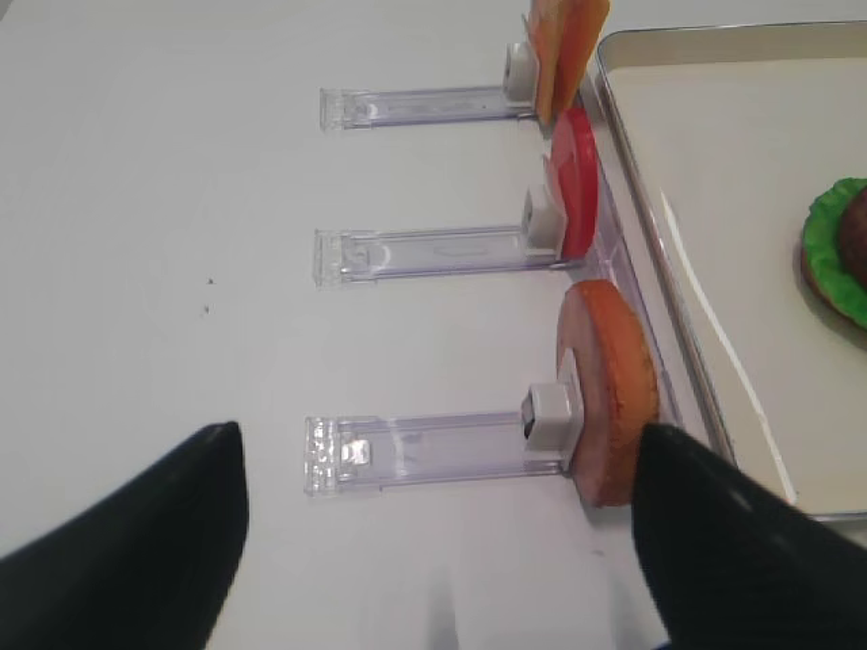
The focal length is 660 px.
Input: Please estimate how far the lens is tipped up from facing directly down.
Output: approx. 33 deg
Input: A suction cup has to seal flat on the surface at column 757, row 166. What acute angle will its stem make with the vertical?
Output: approx. 2 deg
